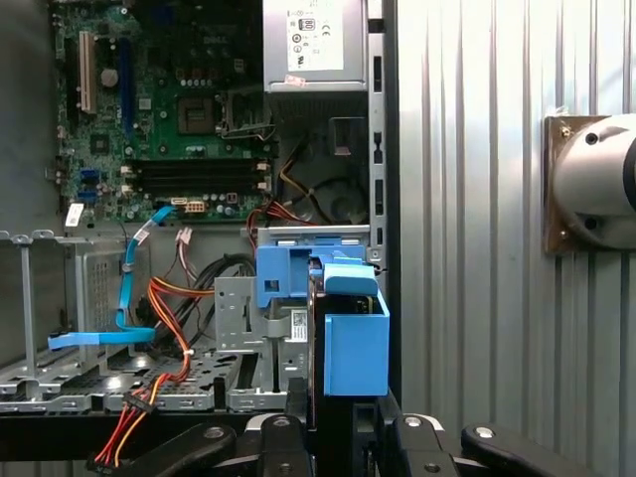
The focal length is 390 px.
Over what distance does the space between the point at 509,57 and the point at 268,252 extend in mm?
383

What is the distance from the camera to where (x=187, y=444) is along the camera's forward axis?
0.097 meters

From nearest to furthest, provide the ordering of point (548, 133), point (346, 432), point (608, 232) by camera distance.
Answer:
point (346, 432) → point (608, 232) → point (548, 133)

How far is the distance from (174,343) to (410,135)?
1.142ft

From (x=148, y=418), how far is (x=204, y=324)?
0.529 feet

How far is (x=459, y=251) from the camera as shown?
466 millimetres

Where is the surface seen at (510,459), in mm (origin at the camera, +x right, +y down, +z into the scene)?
(47, 53, 95)

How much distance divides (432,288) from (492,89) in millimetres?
245

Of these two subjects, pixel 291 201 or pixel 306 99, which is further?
pixel 291 201

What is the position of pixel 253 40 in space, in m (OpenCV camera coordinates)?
(-0.071, -0.225, 0.431)

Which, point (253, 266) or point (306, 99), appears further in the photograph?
point (253, 266)

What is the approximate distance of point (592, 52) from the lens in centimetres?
45.9

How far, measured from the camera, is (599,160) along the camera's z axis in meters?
0.403

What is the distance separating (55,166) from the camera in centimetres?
43.5

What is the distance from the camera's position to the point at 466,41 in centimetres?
45.7

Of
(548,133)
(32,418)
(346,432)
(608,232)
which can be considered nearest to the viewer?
(346,432)

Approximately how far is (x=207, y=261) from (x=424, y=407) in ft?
1.032

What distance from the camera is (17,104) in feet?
1.271

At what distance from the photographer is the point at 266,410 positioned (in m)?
0.298

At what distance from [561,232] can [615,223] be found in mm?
57

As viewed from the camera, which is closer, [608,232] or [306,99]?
[306,99]

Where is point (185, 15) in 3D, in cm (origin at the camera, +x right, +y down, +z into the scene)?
(-14.7, -25.3, 43.1)

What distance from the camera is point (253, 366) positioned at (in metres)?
0.324
